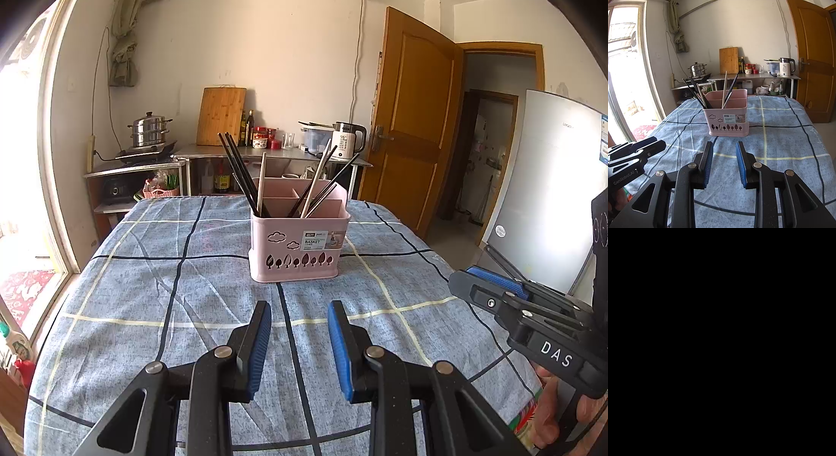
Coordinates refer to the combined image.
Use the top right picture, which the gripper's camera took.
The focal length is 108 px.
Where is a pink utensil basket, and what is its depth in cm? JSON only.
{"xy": [728, 120], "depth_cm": 35.7}
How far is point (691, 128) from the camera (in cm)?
45.2
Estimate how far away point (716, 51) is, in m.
1.544
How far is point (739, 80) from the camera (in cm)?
161.9
